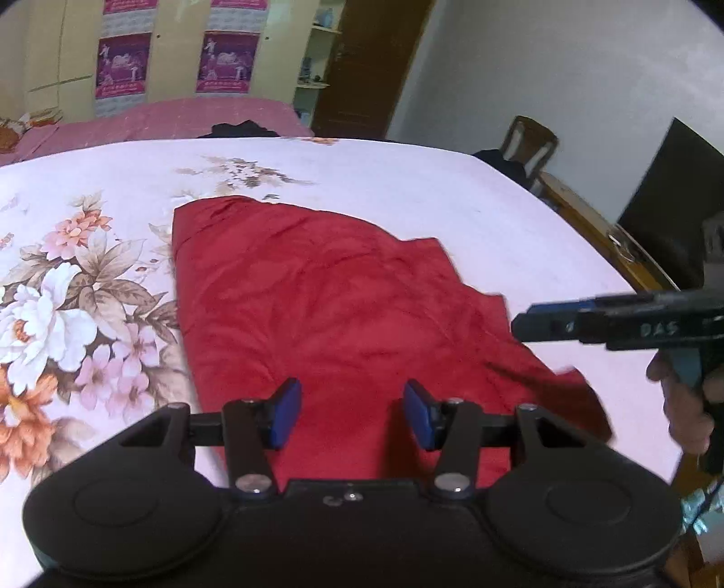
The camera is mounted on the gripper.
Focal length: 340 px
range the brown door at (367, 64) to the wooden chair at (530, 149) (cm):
163
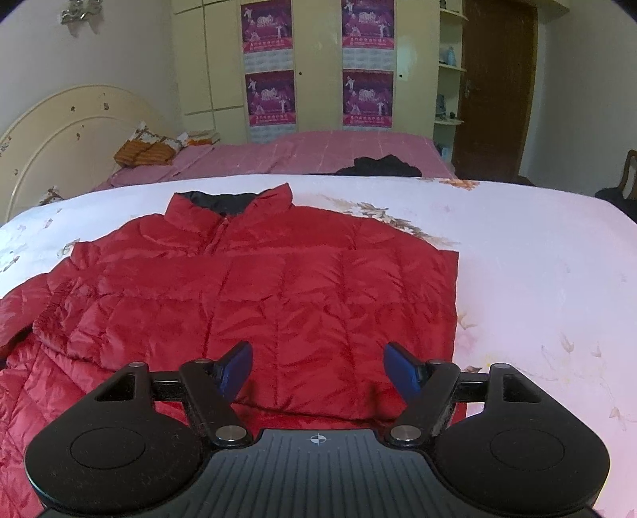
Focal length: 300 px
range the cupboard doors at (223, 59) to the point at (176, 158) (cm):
95
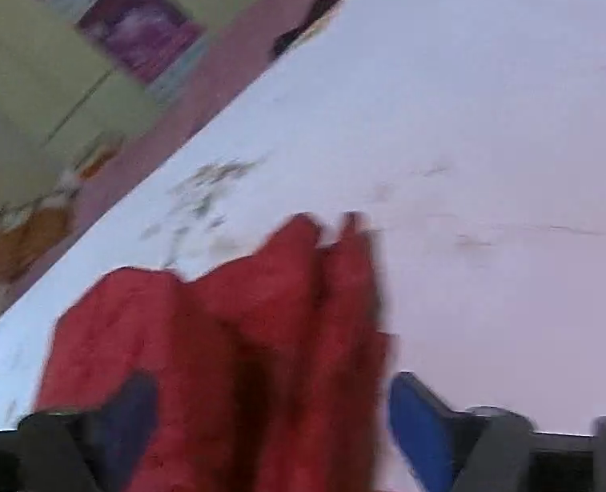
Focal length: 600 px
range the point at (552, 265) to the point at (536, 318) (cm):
3
